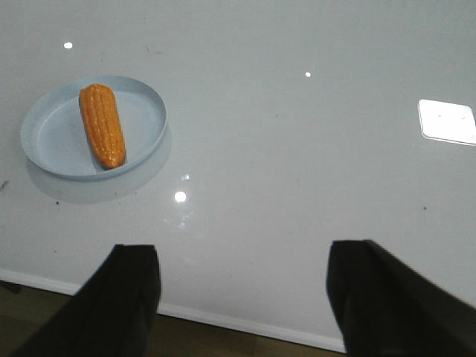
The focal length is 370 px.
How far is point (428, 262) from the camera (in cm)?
39.9
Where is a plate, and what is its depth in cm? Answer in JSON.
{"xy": [52, 137], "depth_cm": 49.4}
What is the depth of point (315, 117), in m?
0.531
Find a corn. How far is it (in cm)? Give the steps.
Pixel: (103, 124)
Endpoints: (85, 130), (119, 122)
Size in pixels = sqrt((119 - 85)**2 + (130 - 122)**2) = 35 px
Actual size ~ 4.3 cm
Distance from the camera = focal length * actual size / size in pixels = 370 * 4.3 / 35 = 45.5 cm
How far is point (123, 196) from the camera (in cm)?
44.0
